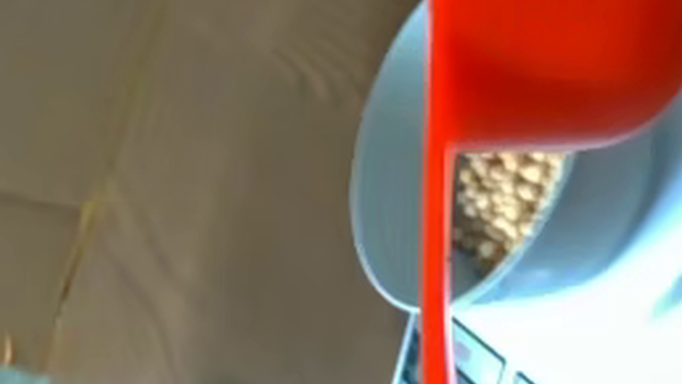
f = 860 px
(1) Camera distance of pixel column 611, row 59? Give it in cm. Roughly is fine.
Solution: 10 centimetres, roughly.
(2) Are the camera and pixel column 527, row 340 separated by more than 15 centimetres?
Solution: Yes.
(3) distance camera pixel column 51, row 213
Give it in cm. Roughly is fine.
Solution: 104 centimetres from the camera.
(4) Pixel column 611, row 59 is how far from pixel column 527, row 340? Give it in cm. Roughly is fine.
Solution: approx 23 centimetres
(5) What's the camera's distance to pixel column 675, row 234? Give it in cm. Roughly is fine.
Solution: I'd estimate 24 centimetres.
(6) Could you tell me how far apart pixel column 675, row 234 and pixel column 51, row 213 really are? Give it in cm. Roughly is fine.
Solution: Somewhere around 91 centimetres.
